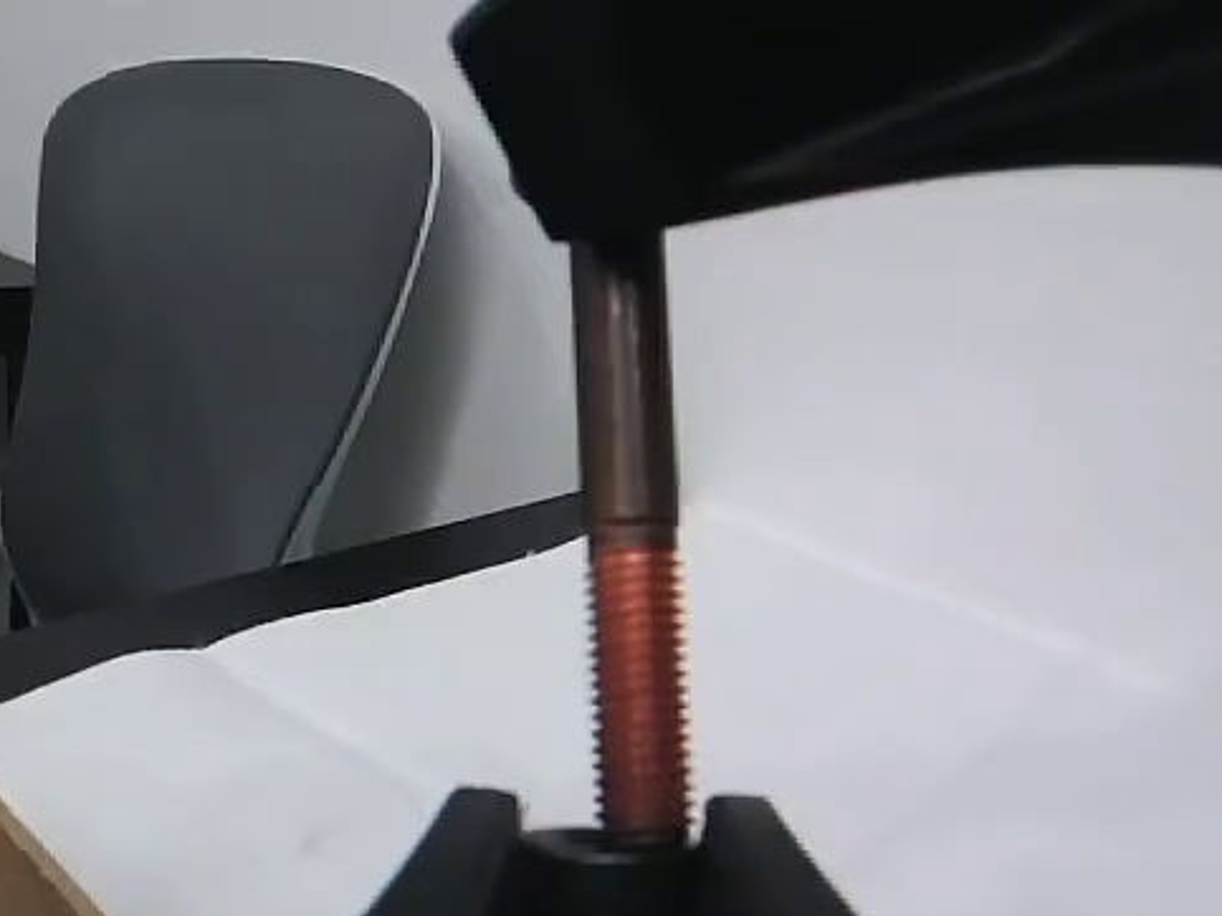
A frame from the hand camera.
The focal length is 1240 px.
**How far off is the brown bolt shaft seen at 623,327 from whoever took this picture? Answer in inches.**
4.4 in

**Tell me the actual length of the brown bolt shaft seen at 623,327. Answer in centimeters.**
5.3 cm

